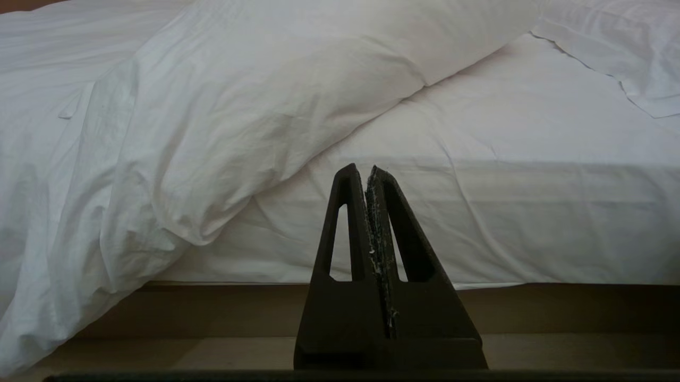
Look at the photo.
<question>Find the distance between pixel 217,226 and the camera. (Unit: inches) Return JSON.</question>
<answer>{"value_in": 17.7}</answer>
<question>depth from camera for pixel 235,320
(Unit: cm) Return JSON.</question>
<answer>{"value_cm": 76.1}</answer>
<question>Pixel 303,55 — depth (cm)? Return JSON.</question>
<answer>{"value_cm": 41.6}</answer>
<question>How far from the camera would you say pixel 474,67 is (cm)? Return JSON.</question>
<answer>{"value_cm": 66.8}</answer>
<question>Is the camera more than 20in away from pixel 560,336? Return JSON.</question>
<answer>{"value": true}</answer>
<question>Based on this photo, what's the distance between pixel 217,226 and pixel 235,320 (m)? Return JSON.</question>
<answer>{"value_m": 0.403}</answer>
